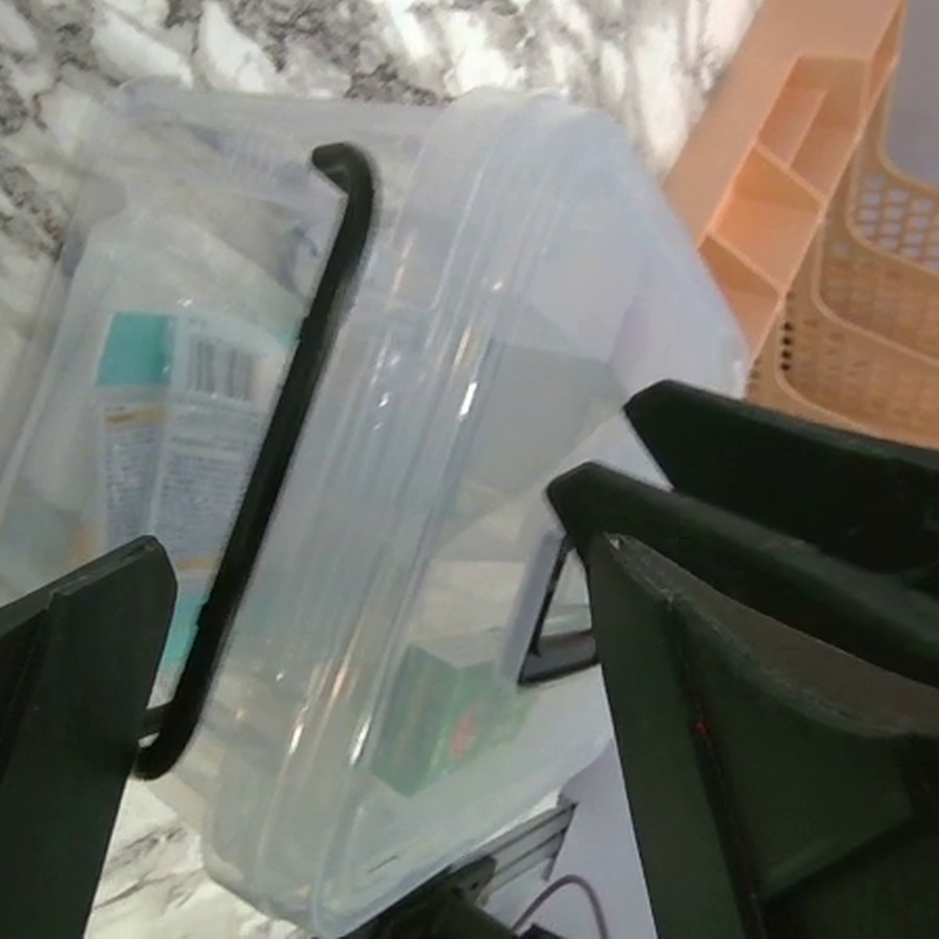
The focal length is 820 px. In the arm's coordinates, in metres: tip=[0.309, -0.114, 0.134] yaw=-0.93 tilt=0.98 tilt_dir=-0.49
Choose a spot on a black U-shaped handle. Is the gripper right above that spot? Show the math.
Black U-shaped handle: at (342, 163)
Where the gripper would land: (378, 551)
Offset right in the picture ~ 0.023 m, after correcting for the viewing angle (in raw pixels, the point is left of the landing spot)
Offset up in the picture ~ 0.063 m
Picture right, in the arm's axes = (cos(yaw), sin(yaw)) = (cos(-0.93), sin(-0.93)) = (0.598, -0.802)
Picture up, in the arm's axes = (-sin(yaw), cos(yaw)) = (0.802, 0.598)
Move = offset right * picture right + offset up * picture up = 0.023 * (0.598, -0.802) + 0.063 * (0.802, 0.598) = (0.064, 0.019) m
Goal = tip + move = (0.309, -0.114) + (0.064, 0.019) = (0.373, -0.095) m
Length of the move = sqrt(0.064**2 + 0.019**2) = 0.067 m
Lined up (within 0.02 m)? 0.067 >= 0.02, so no
